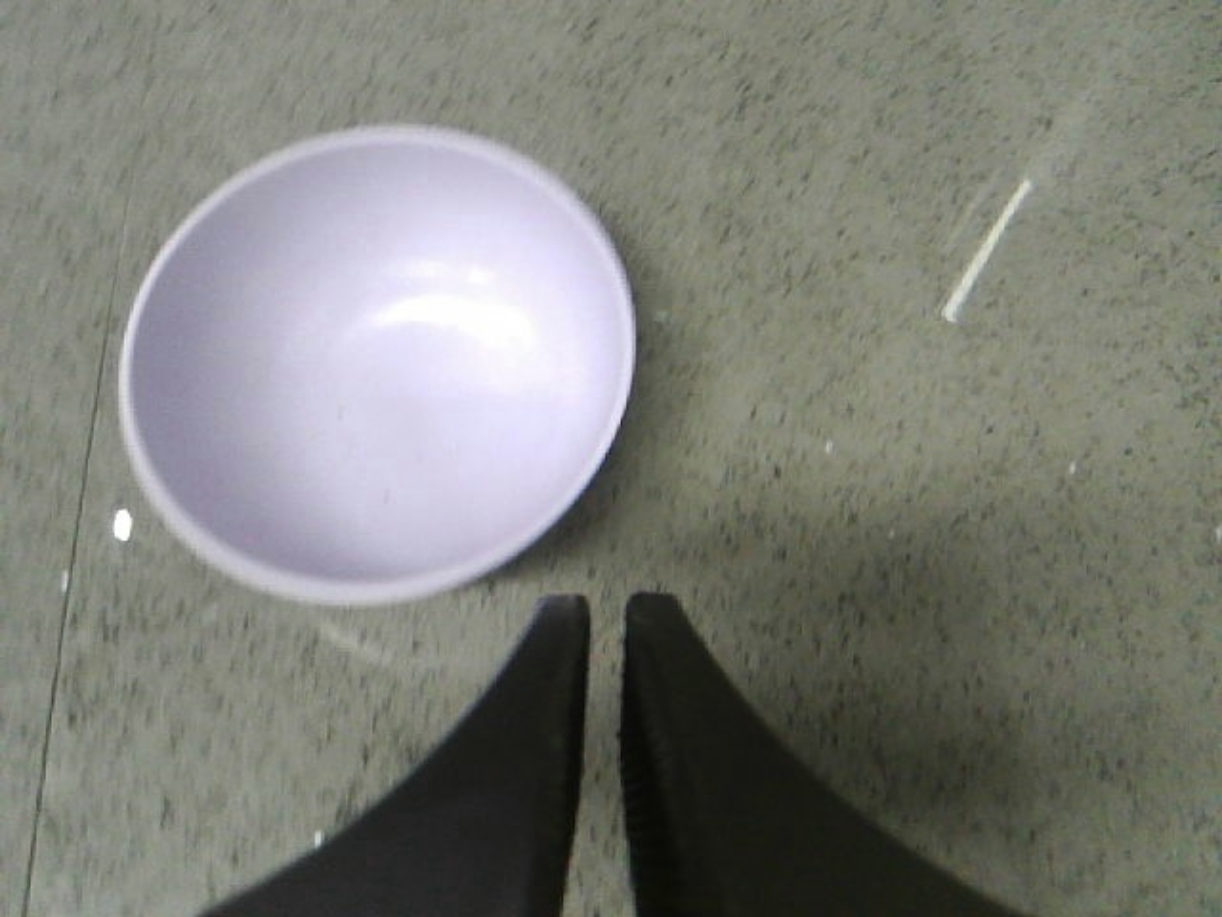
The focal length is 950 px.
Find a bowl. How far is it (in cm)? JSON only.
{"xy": [375, 367], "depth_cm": 29.9}
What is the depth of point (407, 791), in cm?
7.5
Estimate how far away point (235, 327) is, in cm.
28.0
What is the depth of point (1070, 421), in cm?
31.1
